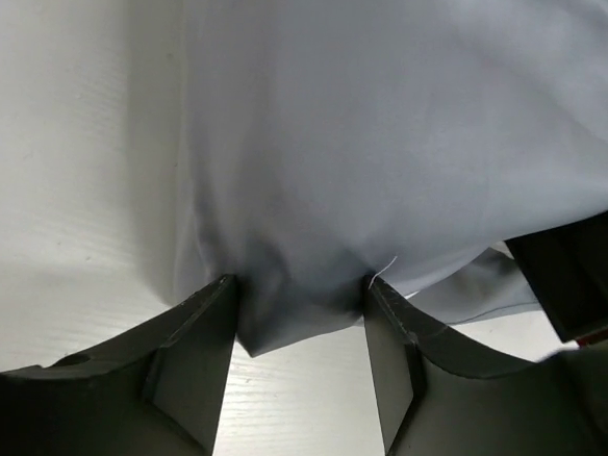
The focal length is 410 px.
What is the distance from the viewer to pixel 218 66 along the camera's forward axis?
6.24 inches

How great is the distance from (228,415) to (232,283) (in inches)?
4.43

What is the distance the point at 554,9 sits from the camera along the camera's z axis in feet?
0.645

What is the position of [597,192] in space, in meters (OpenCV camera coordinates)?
(0.132, -0.016, 0.179)

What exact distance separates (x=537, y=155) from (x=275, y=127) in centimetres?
11.8

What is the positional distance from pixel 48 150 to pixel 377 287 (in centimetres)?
13.6

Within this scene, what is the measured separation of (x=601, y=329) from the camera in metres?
0.159

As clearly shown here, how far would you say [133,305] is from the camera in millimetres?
184

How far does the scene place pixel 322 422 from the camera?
0.836 ft

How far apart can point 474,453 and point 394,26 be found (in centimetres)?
15.9

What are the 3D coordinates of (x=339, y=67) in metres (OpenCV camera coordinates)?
(0.014, -0.062, 0.157)

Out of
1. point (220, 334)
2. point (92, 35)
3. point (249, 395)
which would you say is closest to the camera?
point (220, 334)

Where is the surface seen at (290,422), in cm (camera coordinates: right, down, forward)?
(-0.8, 11.7, 24.1)

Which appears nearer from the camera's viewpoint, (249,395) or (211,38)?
(211,38)

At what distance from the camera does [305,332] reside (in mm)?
158

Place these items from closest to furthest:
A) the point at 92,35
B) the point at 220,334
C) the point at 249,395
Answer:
the point at 220,334
the point at 92,35
the point at 249,395

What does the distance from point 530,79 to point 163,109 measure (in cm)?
16.9

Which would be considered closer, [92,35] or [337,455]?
[92,35]

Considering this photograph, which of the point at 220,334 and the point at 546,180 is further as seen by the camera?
the point at 546,180

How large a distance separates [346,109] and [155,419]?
0.122 meters

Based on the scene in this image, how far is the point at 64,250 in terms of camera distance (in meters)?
0.166

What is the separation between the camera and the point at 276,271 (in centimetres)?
14.6

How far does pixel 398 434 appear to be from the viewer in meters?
0.091
